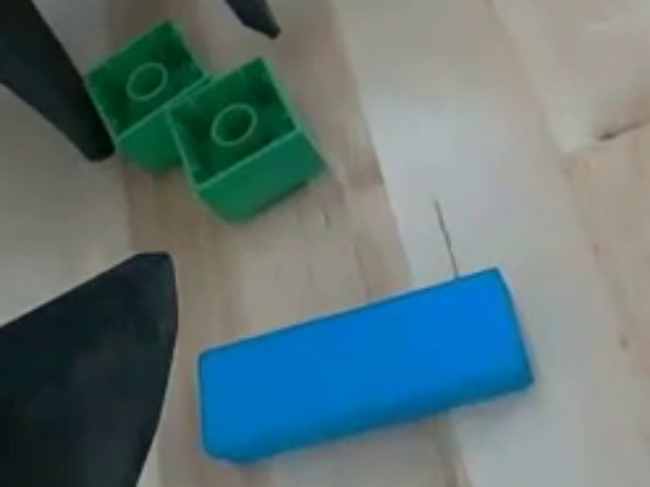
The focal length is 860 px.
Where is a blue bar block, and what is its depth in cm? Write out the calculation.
Pixel: (370, 367)
Edge pixels: (201, 416), (516, 326)
Size in pixels = sqrt((516 - 201)**2 + (416 - 326)**2) = 328 px
Physical size ~ 7.4 cm
Distance from the camera = focal length * physical size / size in pixels = 860 * 7.4 / 328 = 19.4 cm
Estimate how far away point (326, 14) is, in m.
0.269
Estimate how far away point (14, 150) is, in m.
0.279
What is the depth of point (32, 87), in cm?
24.0
